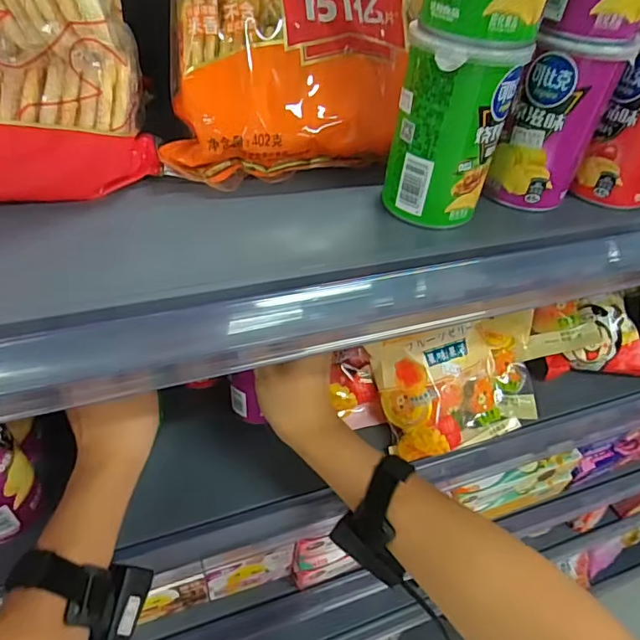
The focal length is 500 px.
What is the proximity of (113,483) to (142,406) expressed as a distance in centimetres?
6.0

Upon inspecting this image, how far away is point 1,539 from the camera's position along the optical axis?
0.42 metres

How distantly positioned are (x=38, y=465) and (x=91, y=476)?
0.15 m

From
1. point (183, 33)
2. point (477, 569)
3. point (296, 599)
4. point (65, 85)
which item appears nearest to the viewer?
point (65, 85)

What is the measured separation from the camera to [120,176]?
324 millimetres

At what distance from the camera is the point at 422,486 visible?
15.46 inches

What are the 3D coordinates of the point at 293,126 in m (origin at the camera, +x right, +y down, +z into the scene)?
(-0.018, -0.132, 0.341)

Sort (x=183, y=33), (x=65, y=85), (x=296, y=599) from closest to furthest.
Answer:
(x=65, y=85)
(x=183, y=33)
(x=296, y=599)

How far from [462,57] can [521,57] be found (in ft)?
0.13

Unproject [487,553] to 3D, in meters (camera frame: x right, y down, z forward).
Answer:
(0.120, 0.167, 0.359)

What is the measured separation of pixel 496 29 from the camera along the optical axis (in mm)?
260

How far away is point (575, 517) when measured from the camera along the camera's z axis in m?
1.20

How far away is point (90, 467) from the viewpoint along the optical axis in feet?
1.23

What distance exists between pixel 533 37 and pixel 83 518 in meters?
0.41

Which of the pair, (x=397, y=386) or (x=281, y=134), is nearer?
(x=281, y=134)

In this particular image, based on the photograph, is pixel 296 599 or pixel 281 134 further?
pixel 296 599

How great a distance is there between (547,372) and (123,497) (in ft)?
1.64

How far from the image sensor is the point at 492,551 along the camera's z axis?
35.9 centimetres

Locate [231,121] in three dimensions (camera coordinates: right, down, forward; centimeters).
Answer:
(-5.8, -13.1, 33.0)

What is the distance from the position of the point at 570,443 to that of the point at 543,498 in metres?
0.10

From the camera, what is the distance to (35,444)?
1.576ft

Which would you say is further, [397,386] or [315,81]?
[397,386]

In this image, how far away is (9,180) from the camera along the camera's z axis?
30.0cm
